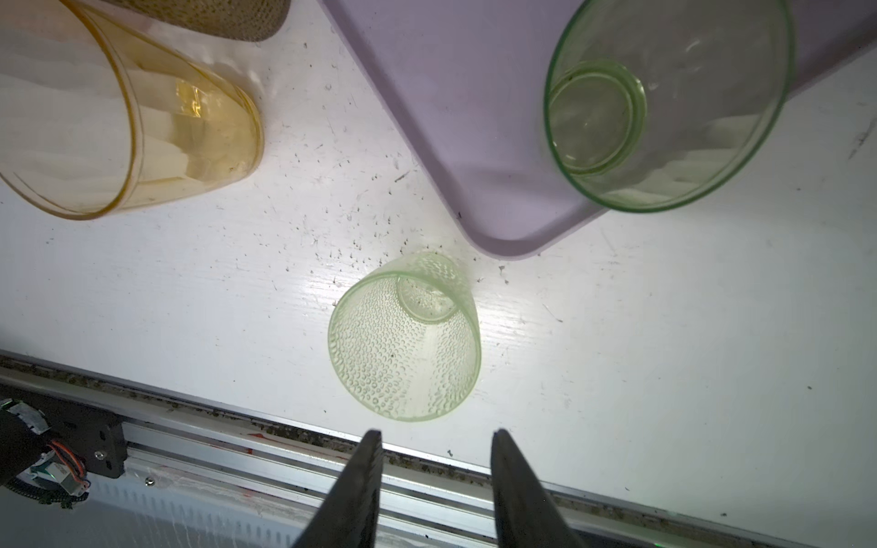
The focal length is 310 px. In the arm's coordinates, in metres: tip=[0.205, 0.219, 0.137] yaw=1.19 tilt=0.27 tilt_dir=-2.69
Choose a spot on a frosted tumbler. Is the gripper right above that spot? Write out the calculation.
Frosted tumbler: pixel (403, 324)
Where the gripper would land: (470, 292)
Gap right in the image ~ -0.044 m
Gap up in the image ~ -0.020 m
Image right, in the arm's axes = (cos(yaw), sin(yaw)) = (cos(1.19), sin(1.19)) = (0.372, 0.928)
Image up, in the arm's axes = (-sin(yaw), cos(yaw)) = (-0.928, 0.372)
Move = gap right * image right + gap up * image up = -0.044 * (0.372, 0.928) + (-0.020) * (-0.928, 0.372) = (0.002, -0.048) m
Goal = tip + move = (0.205, 0.219) + (0.002, -0.048) = (0.207, 0.171) m
Distance to move = sqrt(0.002**2 + (-0.048)**2) = 0.048 m
Lined up (within 0.02 m)? 0.048 >= 0.02, so no
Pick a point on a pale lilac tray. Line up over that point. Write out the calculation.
Pale lilac tray: pixel (452, 60)
Where the gripper would land: (470, 292)
Gap right in the image ~ -0.013 m
Gap up in the image ~ 0.132 m
Image right, in the arm's axes = (cos(yaw), sin(yaw)) = (cos(1.19), sin(1.19)) = (0.372, 0.928)
Image up, in the arm's axes = (-sin(yaw), cos(yaw)) = (-0.928, 0.372)
Move = gap right * image right + gap up * image up = -0.013 * (0.372, 0.928) + 0.132 * (-0.928, 0.372) = (-0.127, 0.037) m
Goal = tip + move = (0.205, 0.219) + (-0.127, 0.037) = (0.078, 0.256) m
Distance to move = sqrt((-0.127)**2 + 0.037**2) = 0.132 m
Already lined up (within 0.02 m)? 0.132 >= 0.02, so no
